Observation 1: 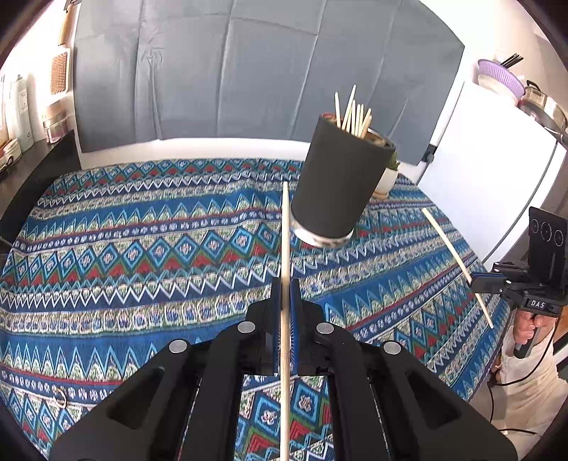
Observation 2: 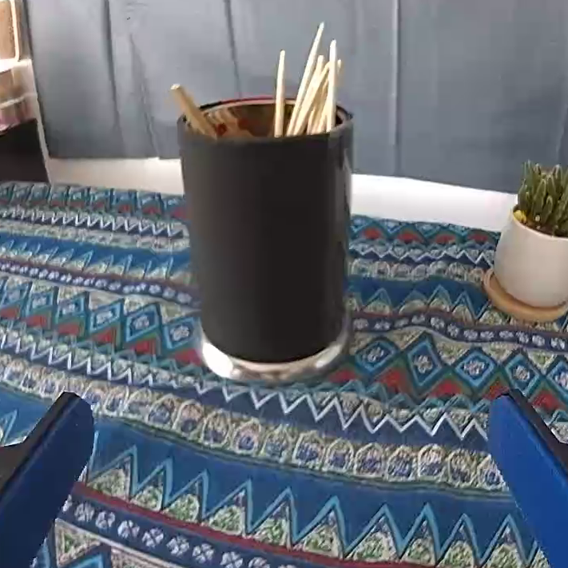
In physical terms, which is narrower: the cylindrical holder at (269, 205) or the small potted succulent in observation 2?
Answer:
small potted succulent
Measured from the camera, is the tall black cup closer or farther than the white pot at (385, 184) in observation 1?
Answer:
closer
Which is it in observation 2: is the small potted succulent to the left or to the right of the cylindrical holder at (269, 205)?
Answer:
right
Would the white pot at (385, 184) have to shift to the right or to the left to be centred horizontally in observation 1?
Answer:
left
